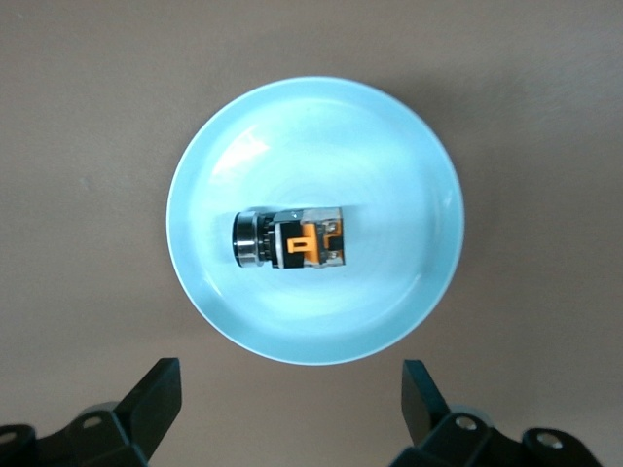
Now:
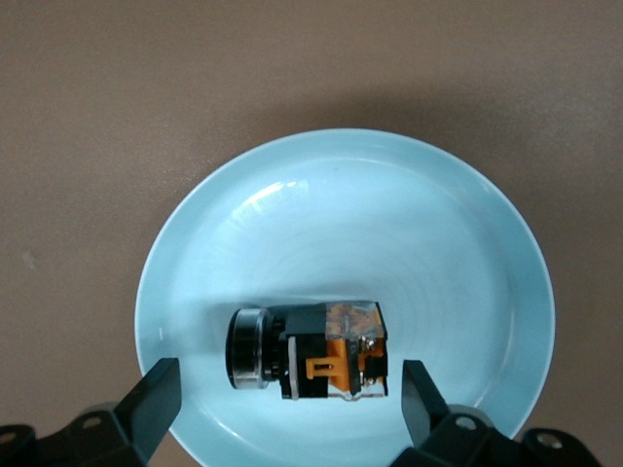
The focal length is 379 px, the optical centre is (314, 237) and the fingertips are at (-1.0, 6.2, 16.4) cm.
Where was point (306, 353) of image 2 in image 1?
[288, 234]
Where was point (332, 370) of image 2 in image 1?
[306, 246]
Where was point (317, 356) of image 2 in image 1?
[295, 236]
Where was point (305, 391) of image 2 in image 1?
[288, 263]
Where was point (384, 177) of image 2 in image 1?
[344, 115]
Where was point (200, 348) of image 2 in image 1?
[213, 245]
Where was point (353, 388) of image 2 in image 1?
[321, 259]
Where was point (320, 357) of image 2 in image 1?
[297, 237]
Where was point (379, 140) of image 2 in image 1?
[337, 86]
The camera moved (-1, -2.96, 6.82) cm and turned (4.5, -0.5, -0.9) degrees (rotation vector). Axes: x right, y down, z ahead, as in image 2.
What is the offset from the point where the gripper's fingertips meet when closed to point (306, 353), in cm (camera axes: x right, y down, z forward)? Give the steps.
Same point in image 1: (288, 234)
Lens distortion: small
Corrected for the turn = (288, 234) rotated by (-4.5, 0.5, 0.9) degrees = (291, 263)
Disparity in y = 263 − 353 = -90 px
Pixels from centre = 263 − 237 = 26 px
Depth = (focal length × move down − pixels from centre × move ahead) / disparity = (379 × (-2.96) − 26 × 6.82) / (-90) = (-1121.84 − 177.32) / (-90) = -1299.16 / (-90) = 14.4 cm
Right of the camera = (x − centre x) × depth / focal length = (306 − 314) × 14.4 / 379 = -0.3 cm
Down from the camera = (y − centre y) × depth / focal length = (353 − 237) × 14.4 / 379 = 4.4 cm
Offset = (right, down, depth) − fingertips = (-0.3, 4.4, 14.4) − (-1.0, 6.2, 16.4) = (0.7, -1.8, -2.0) cm
Between the fingers? no
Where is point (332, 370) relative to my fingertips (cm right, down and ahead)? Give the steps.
Same point in image 1: (306, 246)
Lens distortion: small
Corrected for the turn = (306, 246) rotated by (-4.5, 0.5, 0.9) degrees = (309, 276)
Disparity in y = 276 − 370 = -94 px
Pixels from centre = 276 − 237 = 39 px
Depth = (focal length × move down − pixels from centre × move ahead) / disparity = (379 × (-2.96) − 39 × 6.82) / (-94) = (-1121.84 − 265.98) / (-94) = -1387.82 / (-94) = 14.8 cm
Right of the camera = (x − centre x) × depth / focal length = (332 − 314) × 14.8 / 379 = 0.7 cm
Down from the camera = (y − centre y) × depth / focal length = (370 − 237) × 14.8 / 379 = 5.2 cm
Offset = (right, down, depth) − fingertips = (0.7, 5.2, 14.8) − (-1.0, 6.2, 16.4) = (1.7, -1.0, -1.6) cm
Between the fingers? maybe
